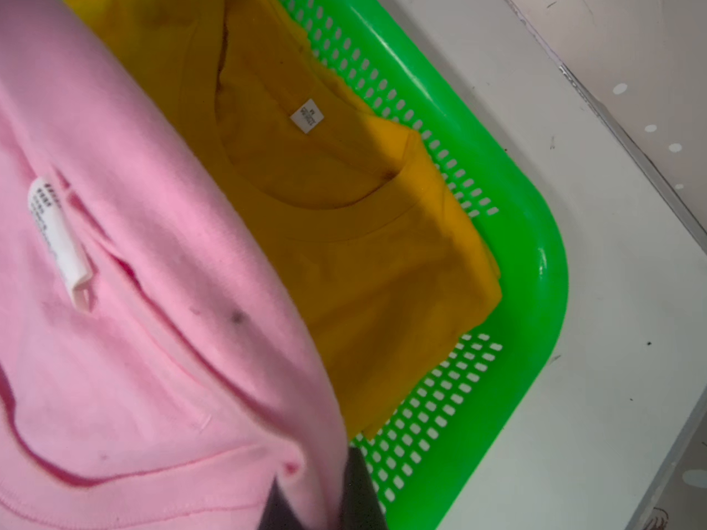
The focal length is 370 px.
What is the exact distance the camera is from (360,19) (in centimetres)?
19.3

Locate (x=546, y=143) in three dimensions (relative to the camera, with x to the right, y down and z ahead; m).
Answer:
(0.173, -0.103, 0.355)

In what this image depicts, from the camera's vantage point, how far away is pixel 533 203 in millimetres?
213

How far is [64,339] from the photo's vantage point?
107 millimetres

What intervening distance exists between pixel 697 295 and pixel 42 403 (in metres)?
0.524

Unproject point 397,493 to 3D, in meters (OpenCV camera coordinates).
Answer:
(0.021, 0.107, 0.194)

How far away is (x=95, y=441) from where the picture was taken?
0.109 metres

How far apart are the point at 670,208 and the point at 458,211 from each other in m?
0.323

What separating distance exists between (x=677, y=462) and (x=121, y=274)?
1.826ft

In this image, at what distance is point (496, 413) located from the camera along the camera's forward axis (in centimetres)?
19.9

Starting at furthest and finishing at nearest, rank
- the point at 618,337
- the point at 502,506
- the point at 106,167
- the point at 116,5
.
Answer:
the point at 618,337, the point at 502,506, the point at 116,5, the point at 106,167

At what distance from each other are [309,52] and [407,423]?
8.21 inches

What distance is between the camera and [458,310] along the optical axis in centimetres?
22.3

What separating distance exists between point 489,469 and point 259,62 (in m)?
0.326

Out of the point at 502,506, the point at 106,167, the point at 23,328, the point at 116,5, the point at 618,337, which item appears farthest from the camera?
the point at 618,337

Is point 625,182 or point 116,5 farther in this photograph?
point 625,182

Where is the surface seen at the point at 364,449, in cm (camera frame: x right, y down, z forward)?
(0.5, 10.4, 22.9)

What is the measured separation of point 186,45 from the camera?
199 mm

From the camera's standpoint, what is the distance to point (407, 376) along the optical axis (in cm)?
22.1

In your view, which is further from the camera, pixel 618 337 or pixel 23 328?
pixel 618 337

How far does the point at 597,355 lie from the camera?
35.7cm

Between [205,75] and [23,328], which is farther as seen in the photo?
[205,75]

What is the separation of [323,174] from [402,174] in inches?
1.87
